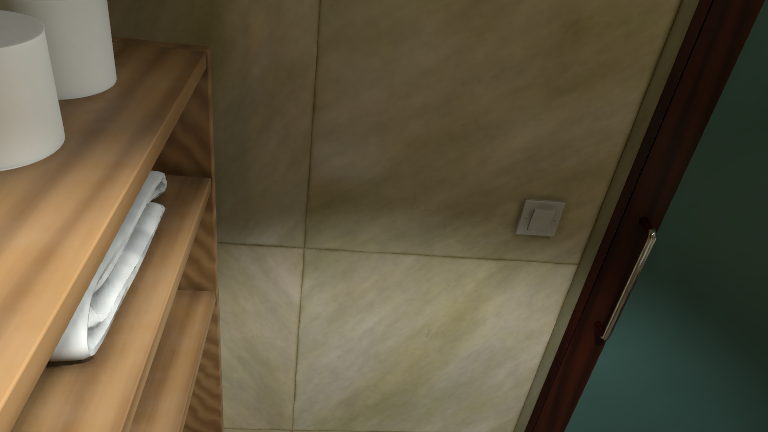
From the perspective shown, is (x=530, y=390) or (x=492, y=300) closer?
(x=492, y=300)

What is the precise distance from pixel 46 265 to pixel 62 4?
0.961 ft

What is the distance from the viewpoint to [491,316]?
136.8 cm

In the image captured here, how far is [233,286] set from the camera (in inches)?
49.79

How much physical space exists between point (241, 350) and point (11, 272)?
1040 mm

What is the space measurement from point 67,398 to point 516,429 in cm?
133.4

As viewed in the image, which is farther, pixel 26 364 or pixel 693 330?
pixel 693 330

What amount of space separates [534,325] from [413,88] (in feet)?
2.21

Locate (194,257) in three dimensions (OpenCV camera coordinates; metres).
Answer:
(-0.305, 0.067, 0.942)

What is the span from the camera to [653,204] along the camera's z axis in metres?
1.22

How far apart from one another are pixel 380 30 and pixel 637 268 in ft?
2.42

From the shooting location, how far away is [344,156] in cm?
110.9

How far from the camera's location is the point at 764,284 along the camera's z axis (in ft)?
4.52

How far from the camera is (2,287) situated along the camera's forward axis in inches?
14.29

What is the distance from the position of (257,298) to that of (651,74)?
910 millimetres

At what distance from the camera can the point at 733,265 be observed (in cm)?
133.8

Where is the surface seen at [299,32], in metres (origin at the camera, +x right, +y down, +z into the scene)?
(-0.141, -0.306, 0.975)

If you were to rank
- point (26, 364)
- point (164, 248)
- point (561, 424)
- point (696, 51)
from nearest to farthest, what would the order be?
point (26, 364)
point (164, 248)
point (696, 51)
point (561, 424)

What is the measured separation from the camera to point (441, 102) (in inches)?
41.82

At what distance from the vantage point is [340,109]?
1.06 m

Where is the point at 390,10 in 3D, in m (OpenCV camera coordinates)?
(0.011, -0.340, 0.966)

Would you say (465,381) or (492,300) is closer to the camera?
(492,300)

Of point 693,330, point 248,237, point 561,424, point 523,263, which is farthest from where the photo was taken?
point 561,424
